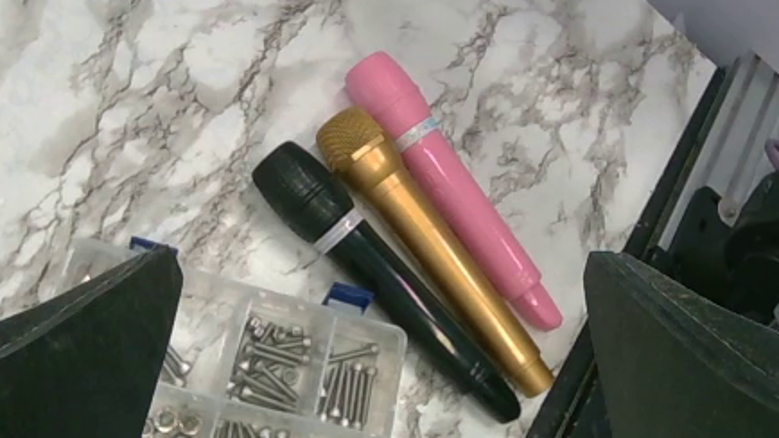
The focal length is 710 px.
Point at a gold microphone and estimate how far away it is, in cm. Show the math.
Position in the image: (358, 148)
Edge pixels: (331, 119), (551, 376)
Size in pixels = sqrt((551 - 331)^2 + (376 - 119)^2) = 338 px
Physical size: about 23.0 cm
Distance = focal length * physical size / size in pixels = 710 * 23.0 / 338 = 48.3 cm
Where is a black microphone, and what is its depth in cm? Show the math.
Position in the image: (300, 191)
Edge pixels: (266, 156), (519, 409)
Size in pixels = sqrt((519 - 266)^2 + (409 - 156)^2) = 358 px
Physical size: about 23.3 cm
Distance = focal length * physical size / size in pixels = 710 * 23.3 / 358 = 46.2 cm
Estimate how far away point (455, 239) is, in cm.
48.2
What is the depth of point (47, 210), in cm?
41.0
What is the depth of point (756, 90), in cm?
74.2
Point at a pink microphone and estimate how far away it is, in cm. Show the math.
Position in the image: (381, 88)
Edge pixels: (361, 63), (561, 321)
Size in pixels = sqrt((561 - 361)^2 + (321 - 63)^2) = 326 px
Physical size: about 23.3 cm
Distance = focal length * physical size / size in pixels = 710 * 23.3 / 326 = 50.7 cm
